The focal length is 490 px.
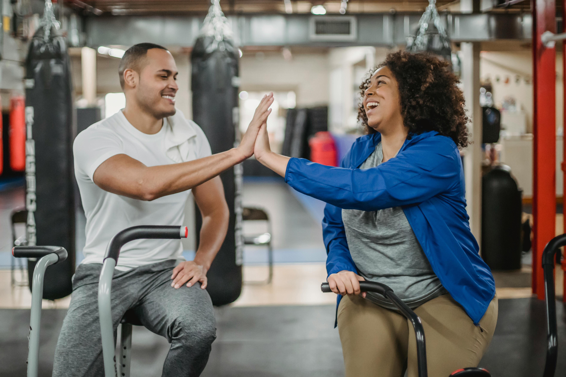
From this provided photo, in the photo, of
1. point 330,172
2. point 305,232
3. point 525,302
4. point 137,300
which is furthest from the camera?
point 305,232

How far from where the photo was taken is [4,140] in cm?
1203

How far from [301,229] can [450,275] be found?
4941 mm

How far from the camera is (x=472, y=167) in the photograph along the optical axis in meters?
4.22

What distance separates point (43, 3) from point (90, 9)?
3.32 feet

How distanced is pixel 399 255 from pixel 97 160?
1.07m

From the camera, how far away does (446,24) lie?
3699 mm

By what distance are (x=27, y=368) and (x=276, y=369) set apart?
3.78ft

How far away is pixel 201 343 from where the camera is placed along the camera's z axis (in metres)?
1.59

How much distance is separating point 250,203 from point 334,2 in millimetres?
3535

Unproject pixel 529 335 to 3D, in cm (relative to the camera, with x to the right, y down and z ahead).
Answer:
(143, 85, 282)

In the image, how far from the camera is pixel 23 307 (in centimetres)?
335

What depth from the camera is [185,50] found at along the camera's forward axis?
1156 centimetres

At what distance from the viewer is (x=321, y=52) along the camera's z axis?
13.6m

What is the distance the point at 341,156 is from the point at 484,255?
6137 mm

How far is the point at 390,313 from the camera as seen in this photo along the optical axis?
1.62 m

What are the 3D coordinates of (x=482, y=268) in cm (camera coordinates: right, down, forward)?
(64, 26, 158)

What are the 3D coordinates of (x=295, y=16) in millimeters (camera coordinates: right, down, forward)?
(94, -1307, 3691)

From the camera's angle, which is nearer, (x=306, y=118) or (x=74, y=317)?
(x=74, y=317)

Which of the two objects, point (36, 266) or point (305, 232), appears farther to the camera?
point (305, 232)

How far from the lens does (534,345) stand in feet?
8.81

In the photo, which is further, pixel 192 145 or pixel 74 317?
pixel 192 145

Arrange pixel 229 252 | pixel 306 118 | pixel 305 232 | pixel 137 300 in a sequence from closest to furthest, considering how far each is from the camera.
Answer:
pixel 137 300 < pixel 229 252 < pixel 305 232 < pixel 306 118
